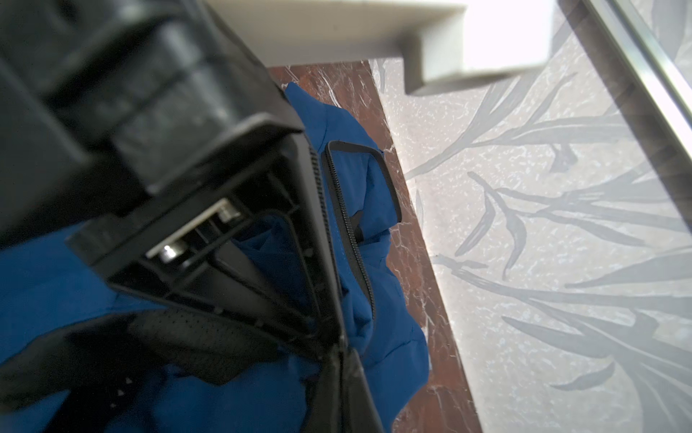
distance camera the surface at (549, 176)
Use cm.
43.0 centimetres
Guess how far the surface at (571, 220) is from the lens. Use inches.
16.1 inches
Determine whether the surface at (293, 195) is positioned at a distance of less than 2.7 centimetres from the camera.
no
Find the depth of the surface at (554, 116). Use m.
0.427 metres
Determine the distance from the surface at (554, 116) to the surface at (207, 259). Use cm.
57.6 centimetres
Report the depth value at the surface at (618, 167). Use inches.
14.7 inches
